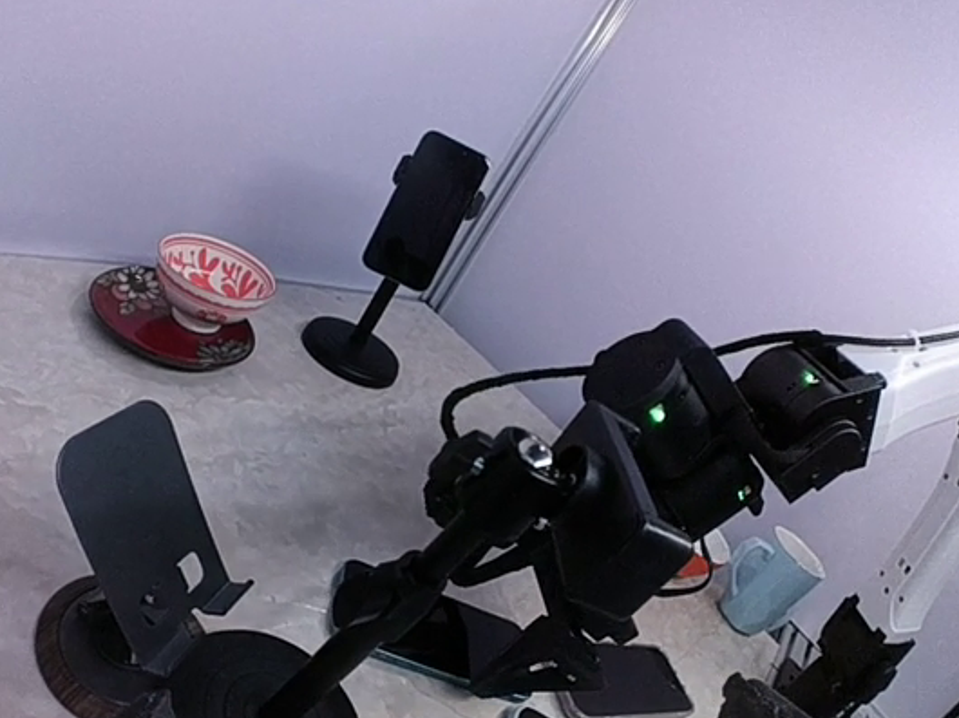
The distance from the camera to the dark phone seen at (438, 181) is 563 millimetres.
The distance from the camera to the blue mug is 603 millimetres.
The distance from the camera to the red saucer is 522 millimetres.
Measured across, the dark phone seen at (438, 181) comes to 69 millimetres.
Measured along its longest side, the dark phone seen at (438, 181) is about 143 millimetres.
